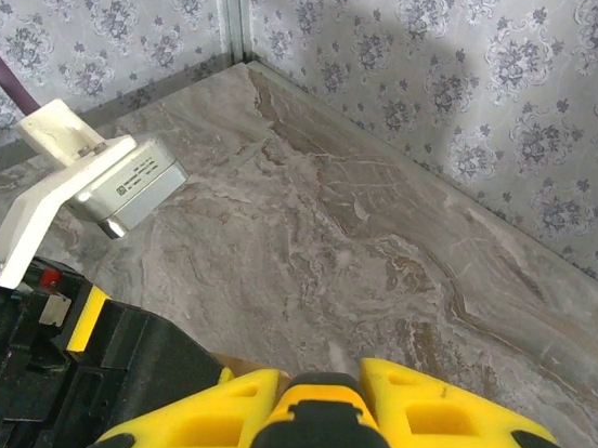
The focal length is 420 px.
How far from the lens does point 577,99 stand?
38.2 centimetres

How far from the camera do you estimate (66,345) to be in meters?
0.144

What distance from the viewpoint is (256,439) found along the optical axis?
53 mm

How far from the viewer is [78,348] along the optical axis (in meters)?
0.148

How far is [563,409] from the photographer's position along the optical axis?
35.7 centimetres

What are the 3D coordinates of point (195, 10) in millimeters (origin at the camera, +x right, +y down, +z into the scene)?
(-155, -321, 639)

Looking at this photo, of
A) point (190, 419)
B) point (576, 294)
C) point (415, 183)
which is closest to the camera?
point (190, 419)

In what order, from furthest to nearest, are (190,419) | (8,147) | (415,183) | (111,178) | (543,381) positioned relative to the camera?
(8,147) > (415,183) > (543,381) > (111,178) > (190,419)

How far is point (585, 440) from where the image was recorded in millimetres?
342

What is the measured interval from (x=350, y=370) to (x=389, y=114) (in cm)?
34.7

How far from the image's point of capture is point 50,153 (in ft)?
0.583

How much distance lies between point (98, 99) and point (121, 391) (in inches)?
22.58

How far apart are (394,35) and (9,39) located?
17.60 inches

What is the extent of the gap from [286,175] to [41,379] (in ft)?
1.357

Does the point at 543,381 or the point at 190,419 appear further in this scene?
the point at 543,381

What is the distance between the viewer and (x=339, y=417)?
2.22 inches

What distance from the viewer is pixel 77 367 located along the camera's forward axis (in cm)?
13.8

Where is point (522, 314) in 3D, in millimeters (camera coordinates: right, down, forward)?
(225, 91, 415)

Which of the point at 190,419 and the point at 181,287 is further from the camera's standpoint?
the point at 181,287

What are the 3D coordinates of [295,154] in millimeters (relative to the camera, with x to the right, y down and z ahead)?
(-4, -91, 550)

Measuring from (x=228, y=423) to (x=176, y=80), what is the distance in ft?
2.305

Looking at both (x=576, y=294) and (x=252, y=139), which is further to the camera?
(x=252, y=139)

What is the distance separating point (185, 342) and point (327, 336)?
0.256m
